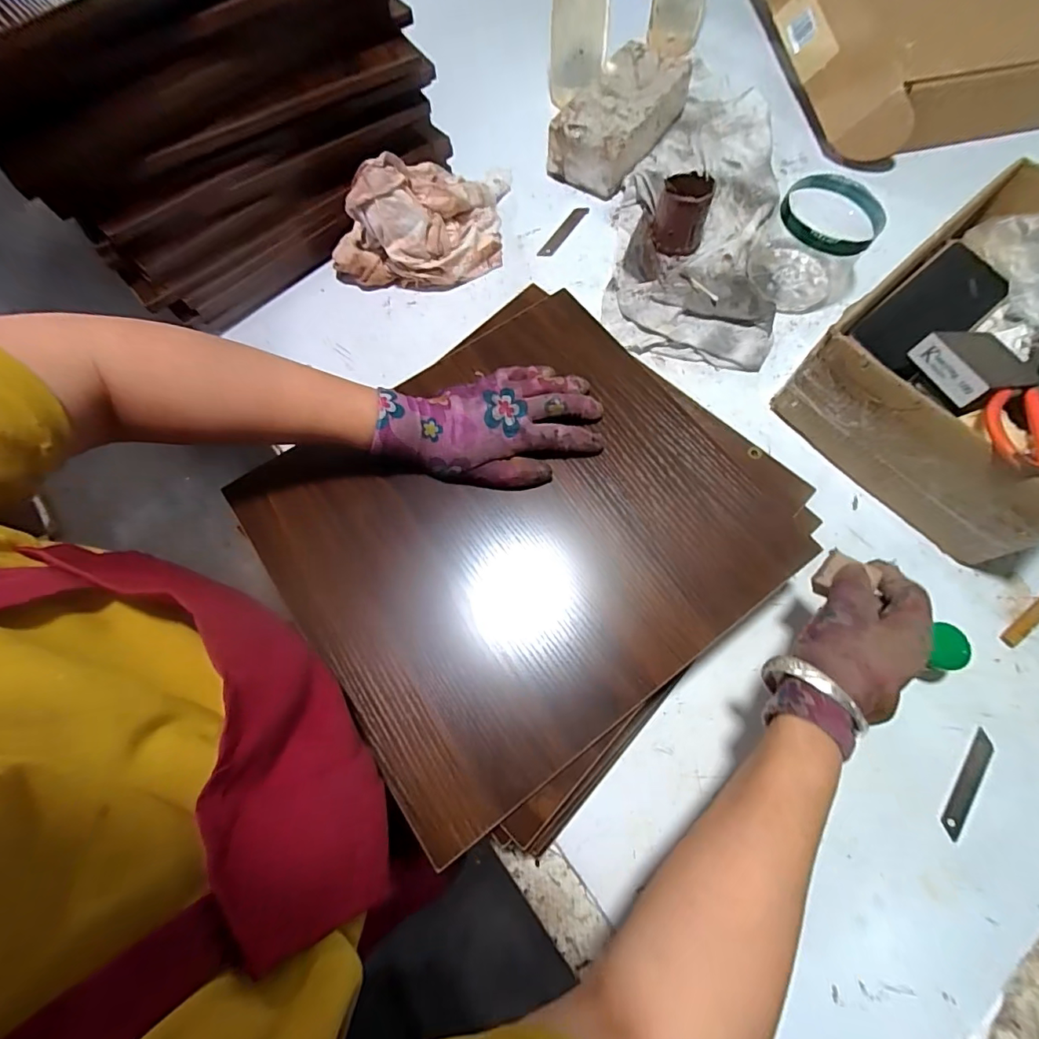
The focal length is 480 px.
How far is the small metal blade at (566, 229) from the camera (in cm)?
63.0
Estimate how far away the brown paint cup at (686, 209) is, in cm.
58.0
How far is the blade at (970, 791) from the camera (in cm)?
41.6
